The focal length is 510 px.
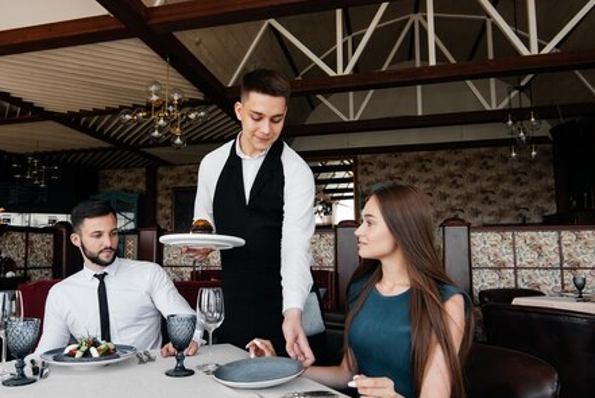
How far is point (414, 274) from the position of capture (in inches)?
53.6

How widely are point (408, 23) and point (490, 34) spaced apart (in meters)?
1.44

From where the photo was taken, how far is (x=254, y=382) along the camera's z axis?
1.07 m

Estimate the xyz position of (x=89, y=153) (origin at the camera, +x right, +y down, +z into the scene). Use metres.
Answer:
(-4.36, -0.96, 10.42)

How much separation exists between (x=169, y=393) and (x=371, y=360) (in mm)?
575

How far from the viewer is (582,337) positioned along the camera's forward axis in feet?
9.71

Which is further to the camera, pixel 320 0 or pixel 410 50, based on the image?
pixel 410 50

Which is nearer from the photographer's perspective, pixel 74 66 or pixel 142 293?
pixel 142 293

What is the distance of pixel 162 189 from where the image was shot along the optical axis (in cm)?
1179

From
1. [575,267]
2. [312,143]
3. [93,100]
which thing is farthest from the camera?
[312,143]

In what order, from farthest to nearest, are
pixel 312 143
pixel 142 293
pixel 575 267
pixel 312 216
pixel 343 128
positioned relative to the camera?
1. pixel 312 143
2. pixel 343 128
3. pixel 575 267
4. pixel 142 293
5. pixel 312 216

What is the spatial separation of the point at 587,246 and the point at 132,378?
5546 millimetres

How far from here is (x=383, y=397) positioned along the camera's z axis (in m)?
0.91

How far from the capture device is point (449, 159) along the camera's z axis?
10.8 meters

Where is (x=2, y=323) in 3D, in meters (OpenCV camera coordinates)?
(-0.78, 0.33, 1.29)

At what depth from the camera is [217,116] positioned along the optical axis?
8628mm

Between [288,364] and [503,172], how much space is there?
10247mm

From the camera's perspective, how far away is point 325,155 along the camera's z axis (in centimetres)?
1080

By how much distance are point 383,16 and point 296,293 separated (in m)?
8.28

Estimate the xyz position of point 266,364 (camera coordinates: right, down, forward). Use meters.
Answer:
(-0.07, 0.39, 1.20)

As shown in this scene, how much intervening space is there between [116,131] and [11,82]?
2.67 m

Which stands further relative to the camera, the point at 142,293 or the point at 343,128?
the point at 343,128

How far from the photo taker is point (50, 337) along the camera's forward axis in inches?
73.4
